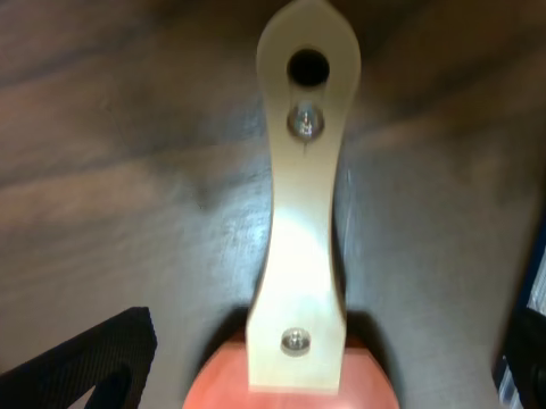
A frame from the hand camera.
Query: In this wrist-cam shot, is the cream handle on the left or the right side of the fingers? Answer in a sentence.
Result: To center on the cream handle, the arm must translate left.
